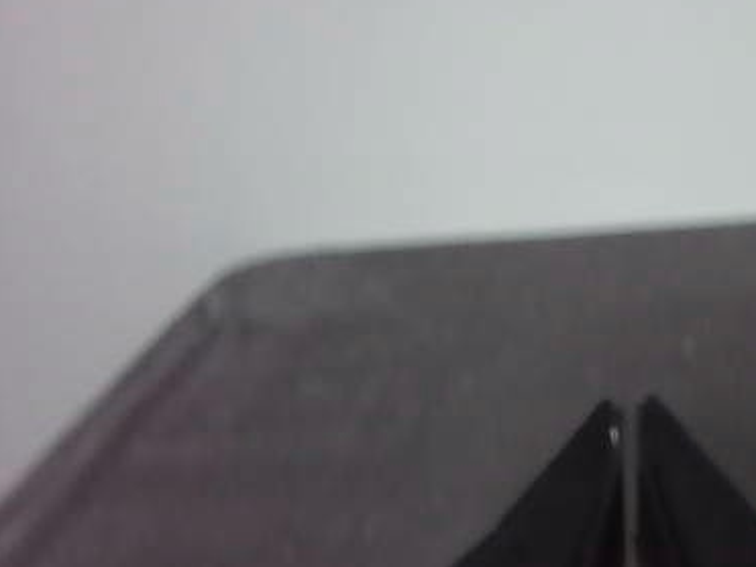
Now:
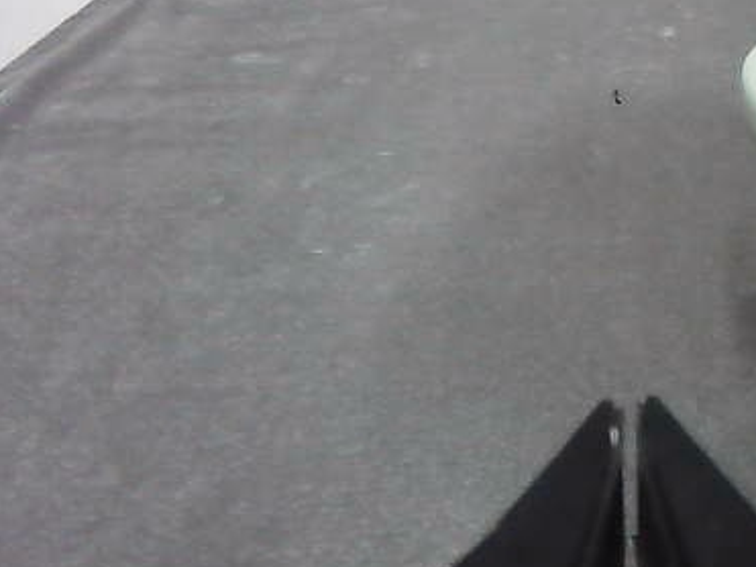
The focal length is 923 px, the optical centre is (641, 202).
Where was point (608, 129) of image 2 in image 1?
hidden
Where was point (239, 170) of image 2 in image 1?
[309, 516]
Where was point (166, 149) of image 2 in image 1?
[243, 495]
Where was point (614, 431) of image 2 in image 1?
on the gripper
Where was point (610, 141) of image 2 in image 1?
hidden
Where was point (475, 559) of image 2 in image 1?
on the gripper
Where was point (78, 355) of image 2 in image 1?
out of view
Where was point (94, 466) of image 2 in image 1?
out of view
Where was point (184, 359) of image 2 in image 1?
out of view
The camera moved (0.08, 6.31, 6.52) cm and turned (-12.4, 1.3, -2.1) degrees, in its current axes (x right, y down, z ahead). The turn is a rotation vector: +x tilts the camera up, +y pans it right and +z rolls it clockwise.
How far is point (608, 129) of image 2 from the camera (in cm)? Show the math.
Match in image 1: hidden, so can't triangulate
Estimated depth ~ 45.2 cm
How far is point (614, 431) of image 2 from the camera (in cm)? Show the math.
Match in image 1: it moves with the camera, so can't triangulate
Estimated depth ~ 12.3 cm
